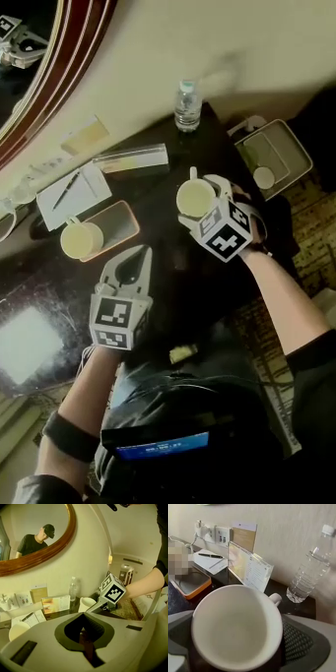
The point at (209, 619) is how far from the point at (218, 599)?
1: 0.4 inches 2: 0.2 inches 3: 0.6 inches 4: 1.0 inches
4
The point at (312, 577) and the cup near (236, 626): distance?
1: 2.7 inches 2: 5.6 inches 3: 8.1 inches 4: 3.9 inches
3
What distance separates the point at (287, 576) from the camera?
1: 11.7 inches 2: 17.1 inches 3: 24.8 inches
1
